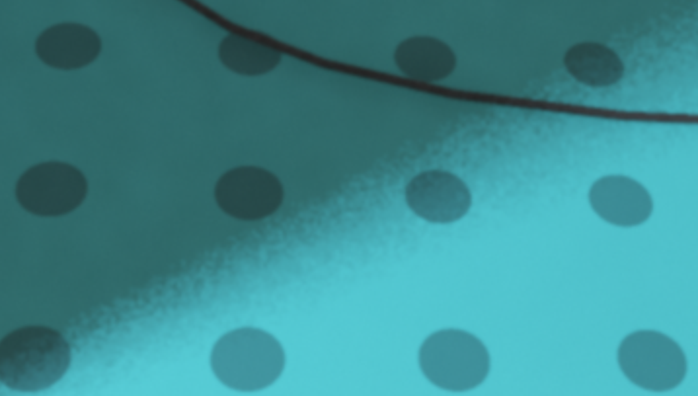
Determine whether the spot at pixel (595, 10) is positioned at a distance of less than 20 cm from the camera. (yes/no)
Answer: no
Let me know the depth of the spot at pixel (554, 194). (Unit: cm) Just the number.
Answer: 41.9
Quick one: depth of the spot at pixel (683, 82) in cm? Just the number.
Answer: 45.3
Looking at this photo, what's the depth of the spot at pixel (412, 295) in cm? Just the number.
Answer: 39.2
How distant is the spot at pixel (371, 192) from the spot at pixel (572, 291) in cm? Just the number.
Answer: 6.8
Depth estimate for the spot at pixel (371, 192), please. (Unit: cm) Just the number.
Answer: 41.4
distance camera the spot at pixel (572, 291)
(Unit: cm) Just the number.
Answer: 39.7
